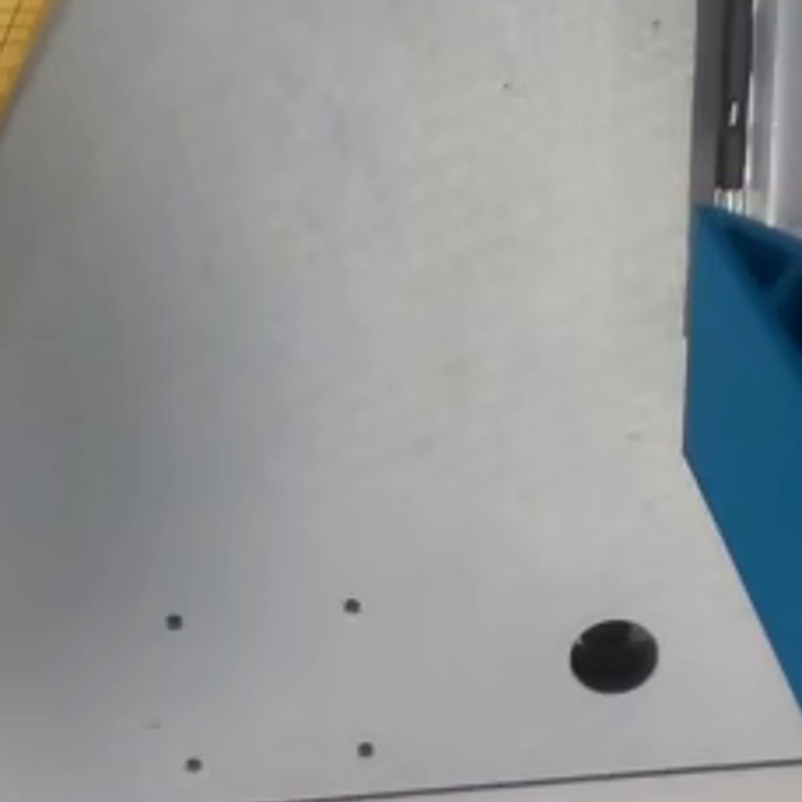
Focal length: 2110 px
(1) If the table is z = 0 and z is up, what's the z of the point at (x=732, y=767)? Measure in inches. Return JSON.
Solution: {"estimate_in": 0.0}
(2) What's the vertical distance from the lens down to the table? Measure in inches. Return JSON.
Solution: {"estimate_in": 13.9}
